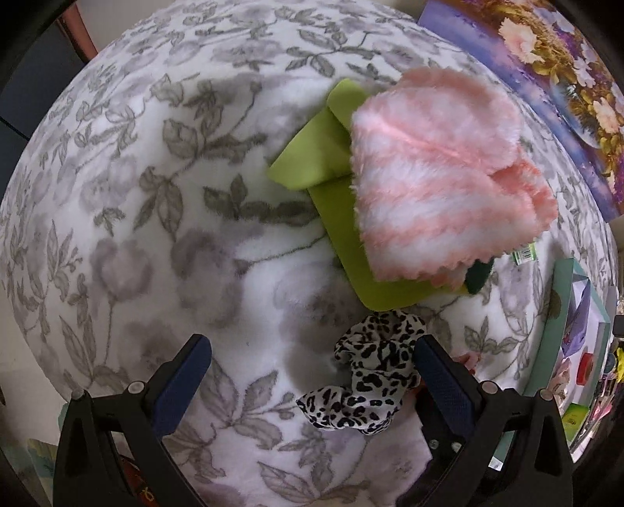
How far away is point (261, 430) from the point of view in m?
0.129

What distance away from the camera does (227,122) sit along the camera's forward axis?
0.487ft

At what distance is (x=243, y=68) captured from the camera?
15.7 cm

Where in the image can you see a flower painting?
(546,78)

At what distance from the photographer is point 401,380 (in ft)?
0.324

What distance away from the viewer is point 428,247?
0.090m

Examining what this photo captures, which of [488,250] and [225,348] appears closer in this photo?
[488,250]

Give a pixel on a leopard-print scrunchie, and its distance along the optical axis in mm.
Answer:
(370, 374), 101 mm

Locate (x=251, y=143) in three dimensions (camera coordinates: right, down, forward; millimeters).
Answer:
(-42, -87, 148)

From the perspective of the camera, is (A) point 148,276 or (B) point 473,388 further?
(A) point 148,276

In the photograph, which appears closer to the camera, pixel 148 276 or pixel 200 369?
pixel 200 369

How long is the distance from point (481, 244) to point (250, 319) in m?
0.129

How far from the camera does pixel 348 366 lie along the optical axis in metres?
0.139

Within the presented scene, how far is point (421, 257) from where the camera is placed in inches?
3.60

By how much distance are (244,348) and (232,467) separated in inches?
3.94

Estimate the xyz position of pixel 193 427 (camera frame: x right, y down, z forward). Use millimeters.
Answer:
(-82, 111, 125)

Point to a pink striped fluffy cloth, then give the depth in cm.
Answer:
[440, 183], 9.0 cm

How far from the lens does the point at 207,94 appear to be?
0.474 feet

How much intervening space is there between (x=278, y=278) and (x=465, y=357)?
0.143m

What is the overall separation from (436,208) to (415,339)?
0.067 meters
